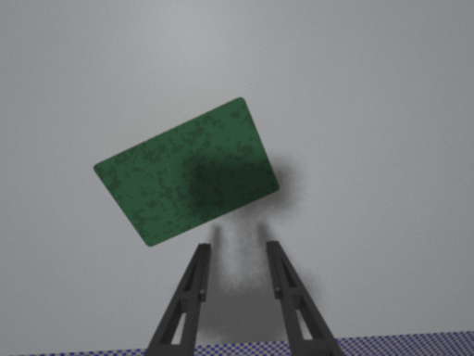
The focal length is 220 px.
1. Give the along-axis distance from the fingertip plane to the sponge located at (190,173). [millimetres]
The sponge located at (190,173): 30 millimetres.
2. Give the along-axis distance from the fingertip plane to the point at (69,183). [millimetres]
The point at (69,183): 46 millimetres.
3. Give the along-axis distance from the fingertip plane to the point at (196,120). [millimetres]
The point at (196,120): 33 millimetres.
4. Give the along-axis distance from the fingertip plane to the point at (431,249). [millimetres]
The point at (431,249): 61 millimetres.
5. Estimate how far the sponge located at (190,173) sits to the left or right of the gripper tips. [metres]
Looks like 0.027 metres to the left.
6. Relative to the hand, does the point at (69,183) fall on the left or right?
My answer: left.
